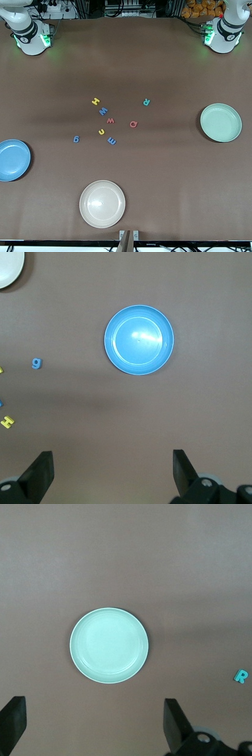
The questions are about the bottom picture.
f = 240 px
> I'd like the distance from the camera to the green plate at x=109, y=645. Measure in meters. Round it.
Roughly 0.61m.
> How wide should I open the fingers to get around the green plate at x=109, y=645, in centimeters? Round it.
Roughly 20cm.
